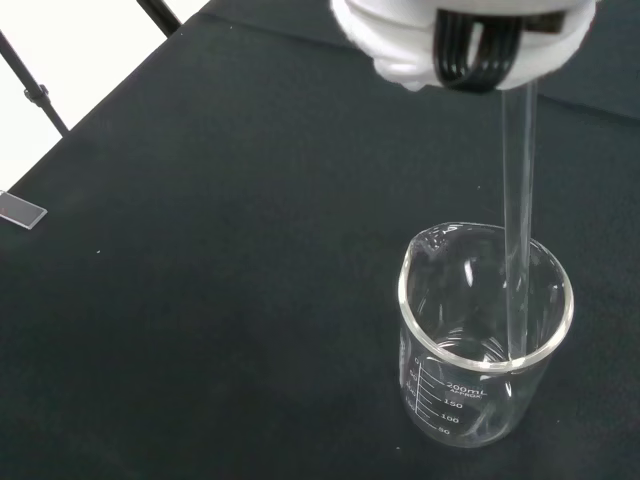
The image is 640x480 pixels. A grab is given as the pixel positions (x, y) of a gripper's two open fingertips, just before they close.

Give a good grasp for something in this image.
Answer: [[391, 271], [580, 347]]

